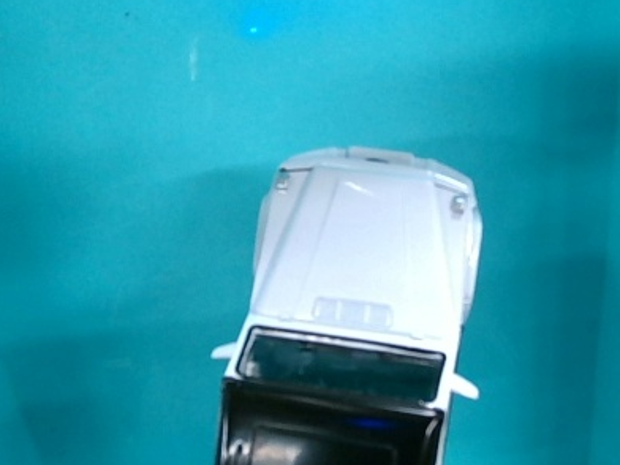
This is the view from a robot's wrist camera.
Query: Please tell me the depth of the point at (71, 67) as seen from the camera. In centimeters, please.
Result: Somewhere near 18.8 cm.
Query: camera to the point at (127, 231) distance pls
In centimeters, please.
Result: Estimated at 20.5 cm.
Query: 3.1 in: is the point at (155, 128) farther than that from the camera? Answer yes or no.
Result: yes
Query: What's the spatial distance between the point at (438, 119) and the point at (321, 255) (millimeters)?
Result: The distance is about 85 mm.
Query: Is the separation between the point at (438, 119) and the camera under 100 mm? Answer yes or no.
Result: no
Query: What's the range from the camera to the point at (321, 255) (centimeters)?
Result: Roughly 13.4 cm from the viewpoint.
